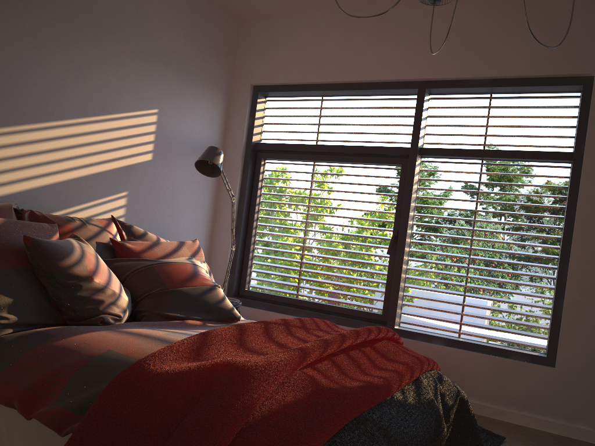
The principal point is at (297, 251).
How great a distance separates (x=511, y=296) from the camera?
365cm

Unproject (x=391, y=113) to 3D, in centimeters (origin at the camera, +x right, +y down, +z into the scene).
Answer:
(75, -110, 411)

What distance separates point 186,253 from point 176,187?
95 cm

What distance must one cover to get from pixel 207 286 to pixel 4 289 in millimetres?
1020

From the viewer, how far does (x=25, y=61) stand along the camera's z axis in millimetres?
2854

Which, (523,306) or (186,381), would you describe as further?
(523,306)

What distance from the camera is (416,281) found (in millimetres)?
3958

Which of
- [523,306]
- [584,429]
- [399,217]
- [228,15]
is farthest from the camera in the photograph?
[228,15]

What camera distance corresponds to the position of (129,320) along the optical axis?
271 centimetres

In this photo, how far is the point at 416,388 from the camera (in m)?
2.34

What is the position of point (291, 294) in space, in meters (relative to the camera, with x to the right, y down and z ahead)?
(-0.05, 0.37, 4.43)

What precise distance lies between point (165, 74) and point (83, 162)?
1012 mm

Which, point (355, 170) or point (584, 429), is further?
point (355, 170)

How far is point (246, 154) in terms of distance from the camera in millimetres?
4554

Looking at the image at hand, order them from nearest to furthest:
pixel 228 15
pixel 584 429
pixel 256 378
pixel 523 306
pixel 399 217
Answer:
1. pixel 256 378
2. pixel 584 429
3. pixel 523 306
4. pixel 399 217
5. pixel 228 15

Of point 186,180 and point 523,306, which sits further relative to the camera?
point 186,180

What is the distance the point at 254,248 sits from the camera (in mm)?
4617

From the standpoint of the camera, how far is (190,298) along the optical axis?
273cm

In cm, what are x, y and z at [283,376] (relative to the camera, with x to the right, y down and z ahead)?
(-4, 39, 162)

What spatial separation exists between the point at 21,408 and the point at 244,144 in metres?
3.21

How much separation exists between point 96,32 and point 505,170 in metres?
2.92

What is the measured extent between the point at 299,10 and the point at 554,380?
3384 millimetres

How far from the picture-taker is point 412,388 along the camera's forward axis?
2.32 metres
